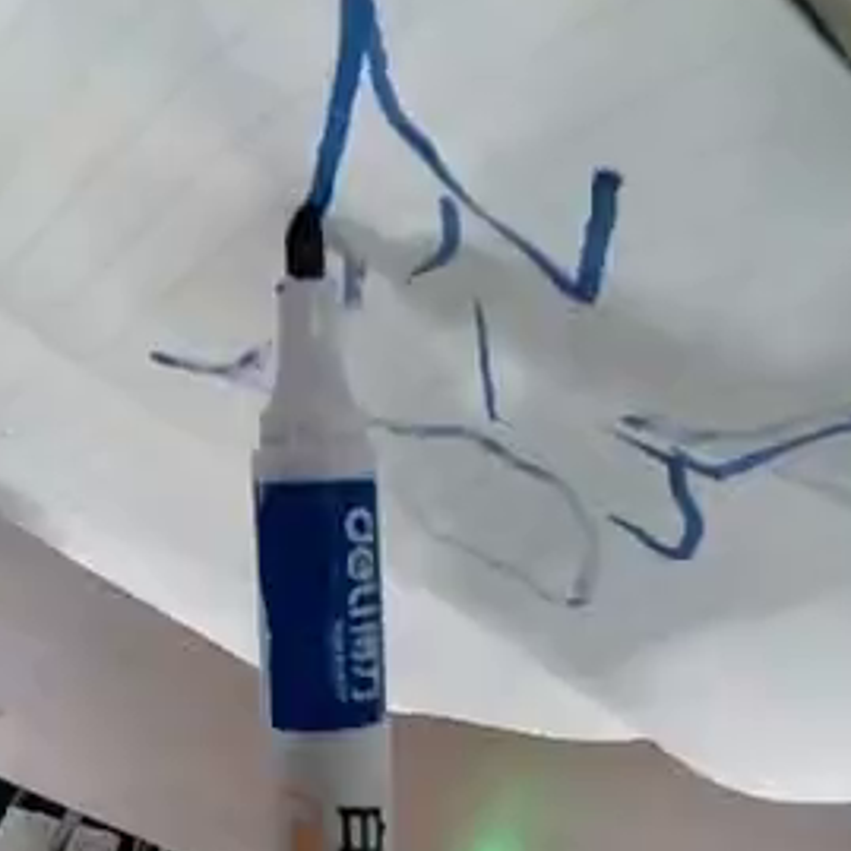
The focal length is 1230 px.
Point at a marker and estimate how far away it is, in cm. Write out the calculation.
Pixel: (317, 463)
Opposite edges: (277, 770), (388, 766)
Apparent span = √((388 − 277)² + (770 − 766)²) = 111 px
True span ≈ 1.3 cm
Distance = focal length × true span / apparent span = 1230 × 1.3 / 111 = 14.4 cm
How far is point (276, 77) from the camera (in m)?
0.114
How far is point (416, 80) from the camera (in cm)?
10.8
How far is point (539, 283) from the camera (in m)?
0.127
